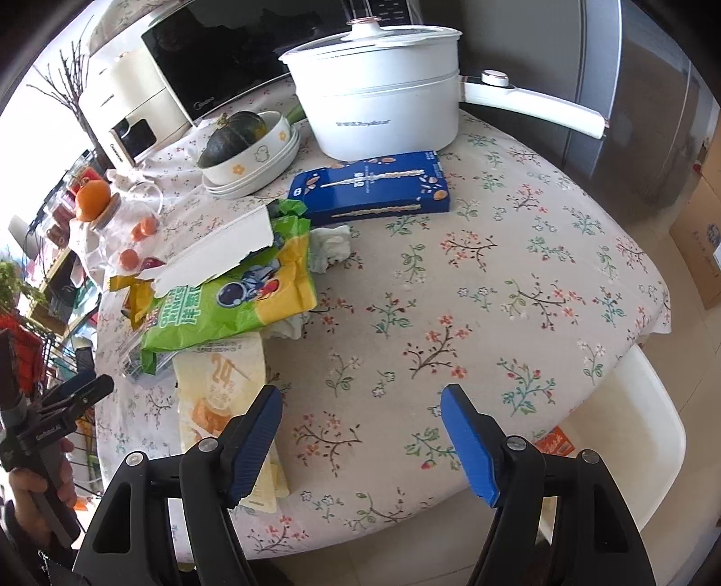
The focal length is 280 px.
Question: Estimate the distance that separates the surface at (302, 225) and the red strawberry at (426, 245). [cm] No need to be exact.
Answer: No red strawberry visible

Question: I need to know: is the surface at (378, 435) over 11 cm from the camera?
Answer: Yes

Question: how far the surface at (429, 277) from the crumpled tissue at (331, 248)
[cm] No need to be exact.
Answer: 9 cm

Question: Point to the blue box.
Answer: (374, 189)

